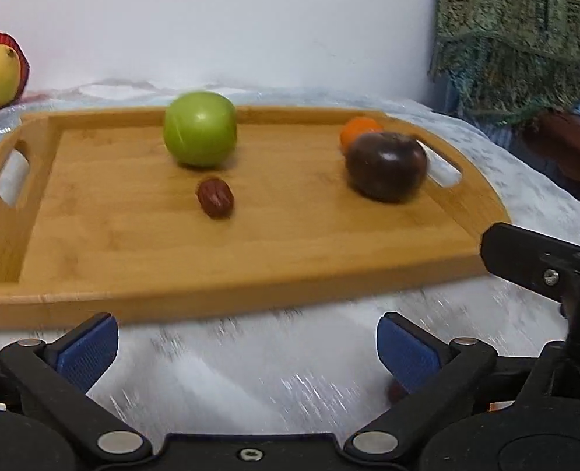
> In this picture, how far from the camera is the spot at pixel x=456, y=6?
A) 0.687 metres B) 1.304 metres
A) 0.687 metres
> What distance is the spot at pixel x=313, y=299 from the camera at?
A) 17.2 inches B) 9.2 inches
B) 9.2 inches
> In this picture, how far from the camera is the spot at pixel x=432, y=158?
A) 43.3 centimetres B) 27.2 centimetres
A) 43.3 centimetres
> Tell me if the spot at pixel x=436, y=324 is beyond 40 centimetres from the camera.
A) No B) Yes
A) No
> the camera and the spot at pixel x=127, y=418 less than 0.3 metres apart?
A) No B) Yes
B) Yes
